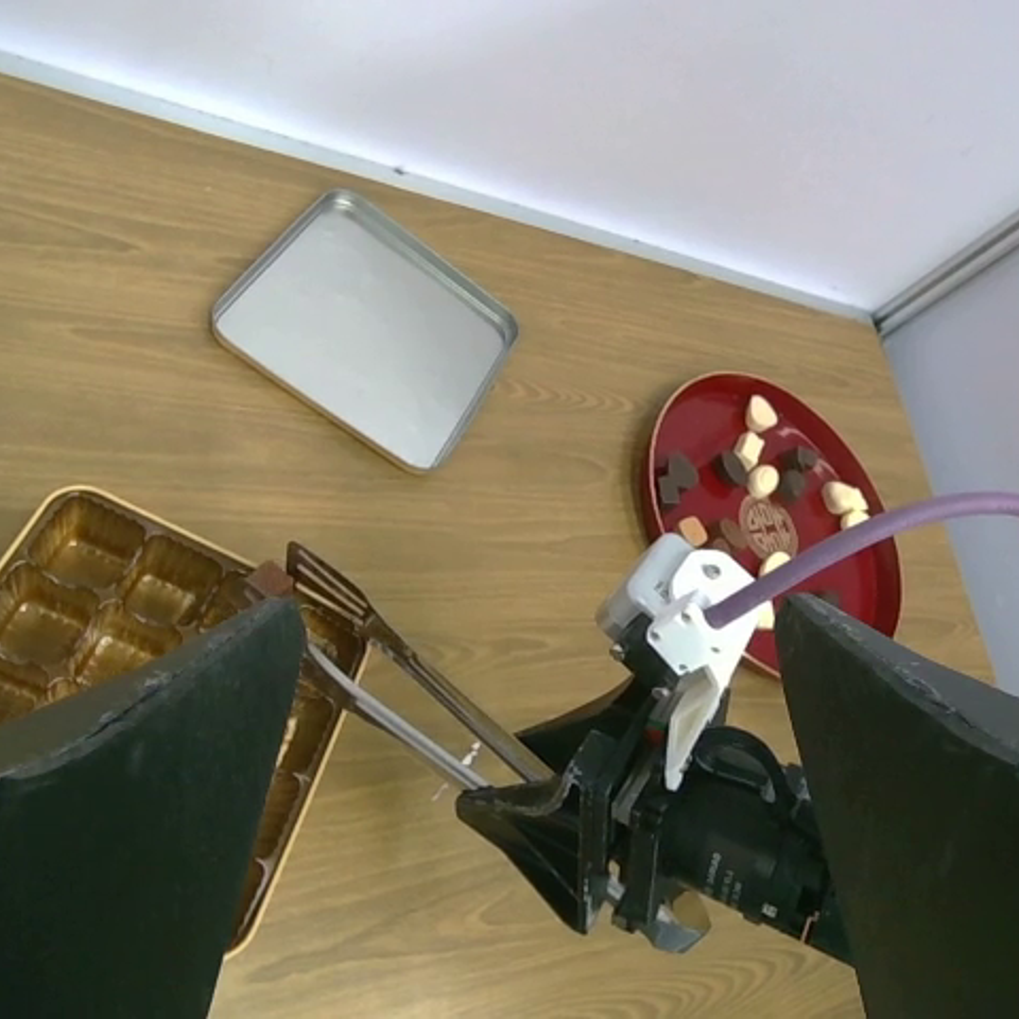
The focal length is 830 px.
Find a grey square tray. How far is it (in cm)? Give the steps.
Location: (347, 313)
Opposite edges: (266, 253), (481, 401)
Apparent span = √((481 − 266)² + (401 − 253)²) = 261 px
True span ≈ 18.8 cm
Depth = focal length × true span ÷ apparent span = 830 × 18.8 ÷ 261 = 59.8 cm
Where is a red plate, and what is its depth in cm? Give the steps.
Location: (699, 423)
Opposite edges: (694, 380), (780, 548)
Apparent span = √((780 − 694)² + (548 − 380)²) = 189 px
True span ≈ 17.2 cm
Depth = focal length × true span ÷ apparent span = 830 × 17.2 ÷ 189 = 75.5 cm
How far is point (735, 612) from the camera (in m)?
0.27
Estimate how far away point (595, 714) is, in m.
0.34
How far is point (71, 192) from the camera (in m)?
0.53
